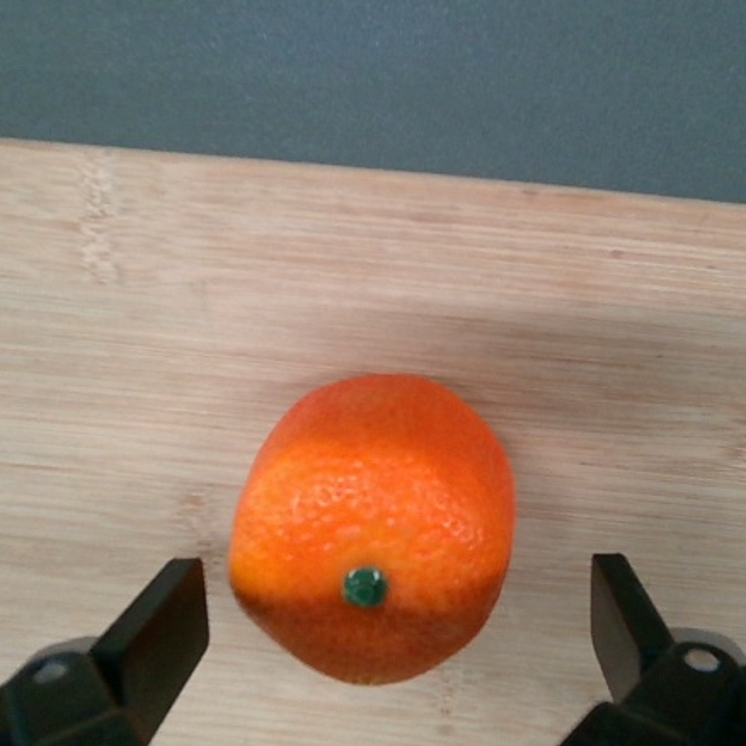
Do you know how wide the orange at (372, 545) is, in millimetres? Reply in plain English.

The width across the orange at (372, 545) works out to 59 millimetres.

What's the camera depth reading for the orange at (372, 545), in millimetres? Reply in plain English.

The camera's distance to the orange at (372, 545) comes out to 131 millimetres.

